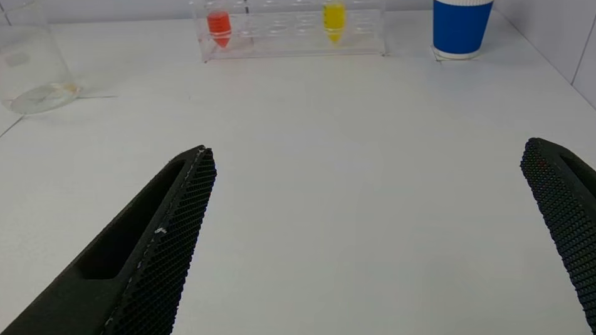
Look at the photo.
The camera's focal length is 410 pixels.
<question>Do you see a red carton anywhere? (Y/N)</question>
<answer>N.</answer>
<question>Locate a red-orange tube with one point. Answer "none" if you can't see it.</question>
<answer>column 219, row 25</answer>
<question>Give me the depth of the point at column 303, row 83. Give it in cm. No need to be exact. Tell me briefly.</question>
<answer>The point at column 303, row 83 lies at roughly 47 cm from the camera.</answer>
